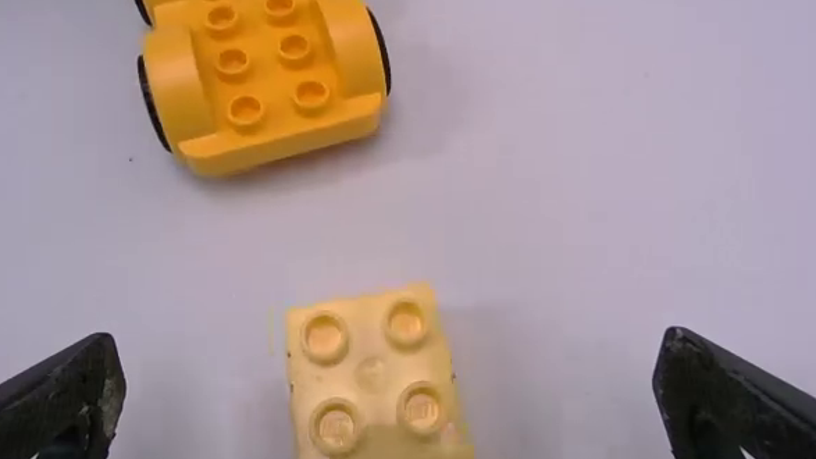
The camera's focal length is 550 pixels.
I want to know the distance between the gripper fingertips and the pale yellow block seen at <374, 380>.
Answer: Approximately 0.9 cm.
